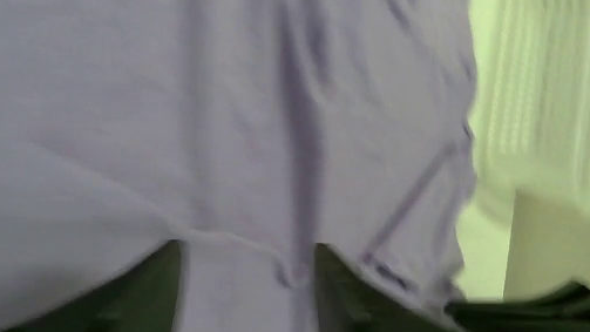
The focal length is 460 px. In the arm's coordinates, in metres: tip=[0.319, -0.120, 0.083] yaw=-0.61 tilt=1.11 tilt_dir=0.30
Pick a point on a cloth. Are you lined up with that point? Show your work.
Cloth: pixel (190, 92)
Going straight down, the gripper lands at: (114, 227)
Offset right in the picture ≈ 0.042 m
Offset up in the picture ≈ 0.061 m
Picture right, in the arm's axes = (cos(yaw), sin(yaw)) = (cos(-0.61), sin(-0.61)) = (0.820, -0.573)
Picture up, in the arm's axes = (-sin(yaw), cos(yaw)) = (0.573, 0.820)
Move = offset right · picture right + offset up · picture up = 0.042 · (0.820, -0.573) + 0.061 · (0.573, 0.820) = (0.069, 0.026) m
Goal = tip + move = (0.319, -0.120) + (0.069, 0.026) = (0.388, -0.094) m
Length of the move = √(0.069² + 0.026²) = 0.074 m
Lined up (within 0.02 m)? 0.074 ≥ 0.02, so no
